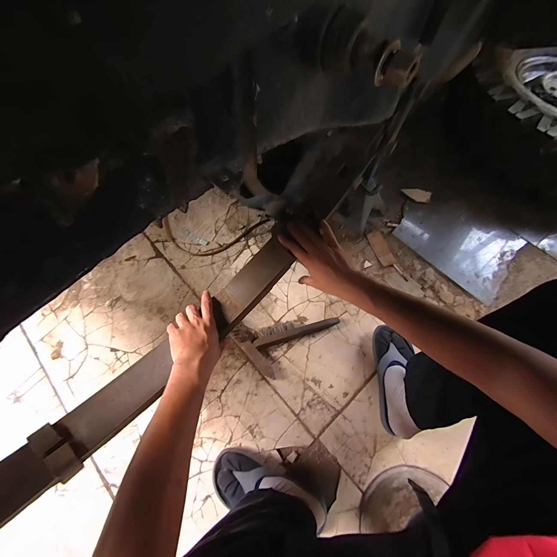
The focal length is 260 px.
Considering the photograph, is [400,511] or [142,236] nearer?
[400,511]

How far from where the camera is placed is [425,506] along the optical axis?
38.7cm

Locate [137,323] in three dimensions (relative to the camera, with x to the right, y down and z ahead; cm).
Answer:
(-37.7, 12.1, 70.1)

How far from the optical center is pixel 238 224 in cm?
84.1

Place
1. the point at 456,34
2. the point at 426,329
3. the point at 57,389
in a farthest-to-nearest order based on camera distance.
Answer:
the point at 57,389, the point at 456,34, the point at 426,329

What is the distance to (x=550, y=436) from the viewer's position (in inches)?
9.42

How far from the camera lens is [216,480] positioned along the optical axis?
54.1 cm

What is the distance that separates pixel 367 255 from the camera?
0.818m

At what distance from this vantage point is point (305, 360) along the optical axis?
2.218 ft

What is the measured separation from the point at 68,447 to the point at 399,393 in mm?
558

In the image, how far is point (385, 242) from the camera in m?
0.831

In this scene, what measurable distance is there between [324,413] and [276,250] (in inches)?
15.92

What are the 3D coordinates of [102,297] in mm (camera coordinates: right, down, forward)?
(-487, 53, 725)

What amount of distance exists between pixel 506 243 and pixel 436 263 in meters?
0.227

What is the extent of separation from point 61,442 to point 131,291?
464mm

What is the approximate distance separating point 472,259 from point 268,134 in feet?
2.670

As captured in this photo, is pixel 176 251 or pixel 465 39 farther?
pixel 176 251

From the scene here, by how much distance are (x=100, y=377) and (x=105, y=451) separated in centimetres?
16.5

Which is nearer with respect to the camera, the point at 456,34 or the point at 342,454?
the point at 456,34

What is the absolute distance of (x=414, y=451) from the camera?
0.574 m

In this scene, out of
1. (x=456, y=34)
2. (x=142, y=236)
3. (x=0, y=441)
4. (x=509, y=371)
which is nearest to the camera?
(x=509, y=371)

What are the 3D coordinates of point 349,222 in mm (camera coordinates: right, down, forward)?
(224, -178, 832)

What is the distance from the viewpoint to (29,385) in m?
0.621
